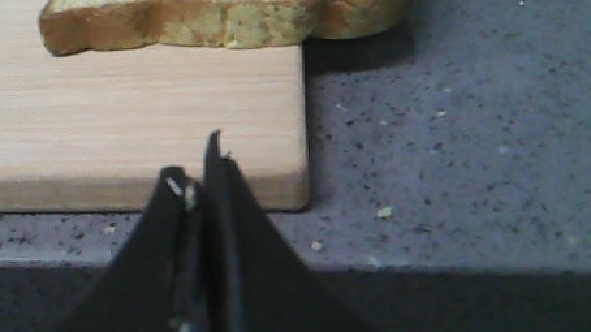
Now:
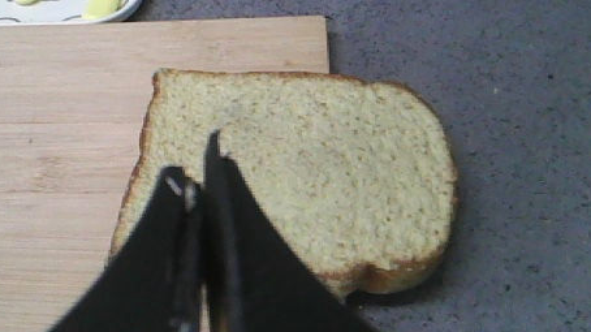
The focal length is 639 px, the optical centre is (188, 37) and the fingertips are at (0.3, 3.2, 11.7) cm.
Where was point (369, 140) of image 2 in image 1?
out of view
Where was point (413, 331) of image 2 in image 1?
[379, 86]
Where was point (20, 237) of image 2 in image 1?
out of view
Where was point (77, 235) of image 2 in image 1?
[15, 24]
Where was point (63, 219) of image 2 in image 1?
[2, 16]
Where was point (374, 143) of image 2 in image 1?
out of view
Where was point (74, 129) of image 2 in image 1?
out of view
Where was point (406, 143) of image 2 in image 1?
out of view
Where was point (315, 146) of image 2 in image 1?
out of view
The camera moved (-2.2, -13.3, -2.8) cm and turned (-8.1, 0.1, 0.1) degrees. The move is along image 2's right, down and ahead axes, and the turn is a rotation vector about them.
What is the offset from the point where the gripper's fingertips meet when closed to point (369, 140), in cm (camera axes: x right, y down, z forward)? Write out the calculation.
Same point in image 1: out of view, so can't triangulate
Depth by eye ≈ 29.4 cm
Right of the camera = (x − centre x) × depth / focal length = (369 − 188) × 29.4 / 639 = 8.3 cm
Down from the camera = (y − centre y) × depth / focal length = (140 − 37) × 29.4 / 639 = 4.7 cm
Offset = (right, down, depth) − fingertips = (8.3, 4.7, 29.4) − (0.3, 3.2, 11.7) = (8.0, 1.5, 17.7) cm
Between the fingers? no
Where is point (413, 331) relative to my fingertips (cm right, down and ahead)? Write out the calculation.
Same point in image 1: (379, 86)
Lens distortion: small
Without the rotation = (379, 86) rotated by (8.1, -0.1, -0.1) degrees = (378, -5)
Disparity in y = -5 − 331 = -336 px
Pixels from centre = -5 − 37 = -42 px
Depth = (focal length × move down − pixels from centre × move ahead) / disparity = (639 × (-13.3) − (-42) × (-2.8)) / (-336) = (-8498.7 − 117.6) / (-336) = -8616.3 / (-336) = 25.6 cm
Right of the camera ≈ 8.9 cm
Down from the camera ≈ 11.7 cm
Offset = (right, down, depth) − fingertips = (8.9, 11.7, 25.6) − (0.3, 3.2, 11.7) = (8.6, 8.5, 13.9) cm
Between the fingers? no
